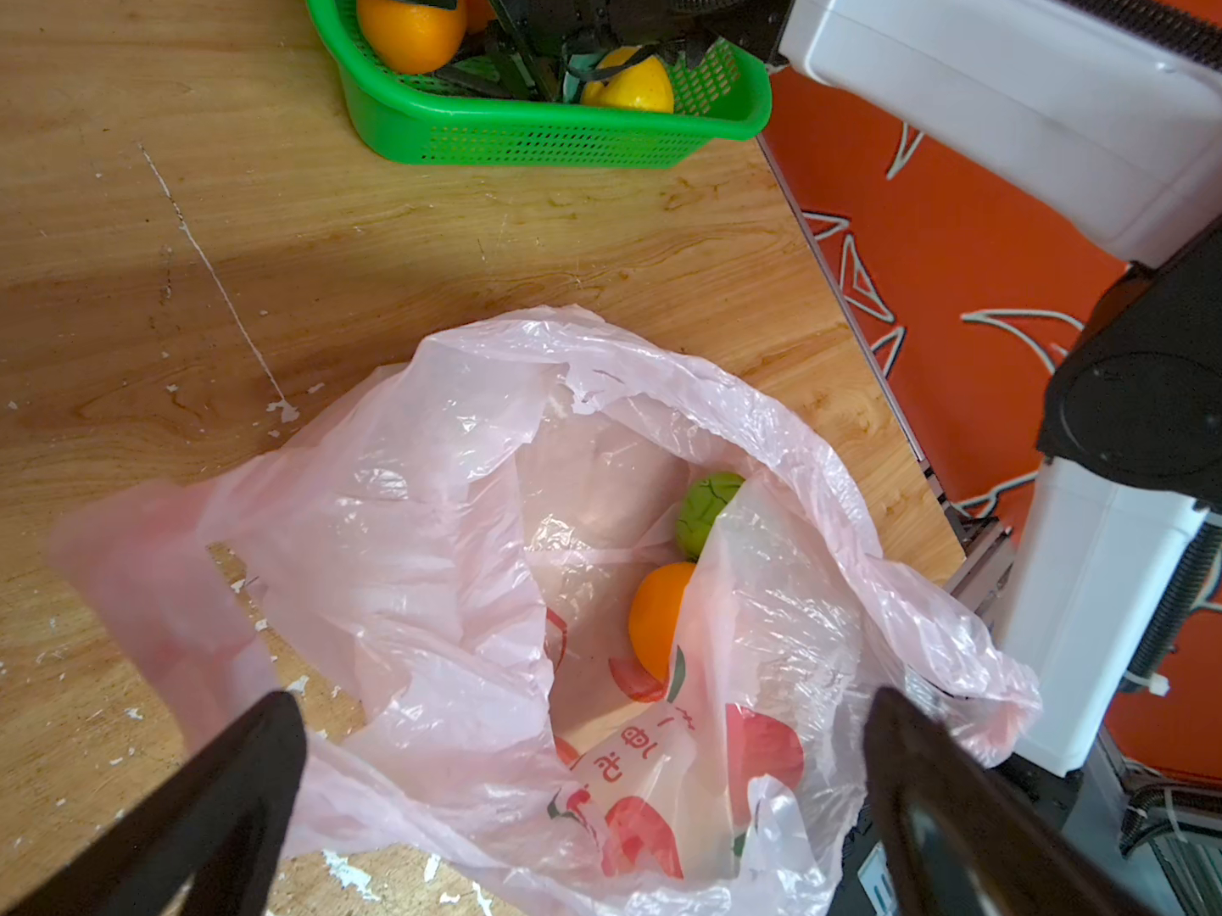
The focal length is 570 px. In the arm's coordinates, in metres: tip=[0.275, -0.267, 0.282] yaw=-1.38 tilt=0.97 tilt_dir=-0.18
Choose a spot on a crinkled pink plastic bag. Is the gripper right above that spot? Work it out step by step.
Crinkled pink plastic bag: pixel (495, 651)
Going straight down, the gripper lands at: (345, 679)
Offset right in the picture: about 0.041 m
Offset up in the picture: about 0.011 m
Picture right, in the arm's axes = (cos(yaw), sin(yaw)) = (cos(-1.38), sin(-1.38)) = (0.190, -0.982)
Picture up, in the arm's axes = (-sin(yaw), cos(yaw)) = (0.982, 0.190)
Move = offset right * picture right + offset up * picture up = 0.041 * (0.190, -0.982) + 0.011 * (0.982, 0.190) = (0.019, -0.038) m
New position = tip + move = (0.275, -0.267) + (0.019, -0.038) = (0.294, -0.305) m
Distance to move = sqrt(0.019^2 + (-0.038)^2) = 0.042 m
Lined up (within 0.02 m)? 0.042 >= 0.02, so no
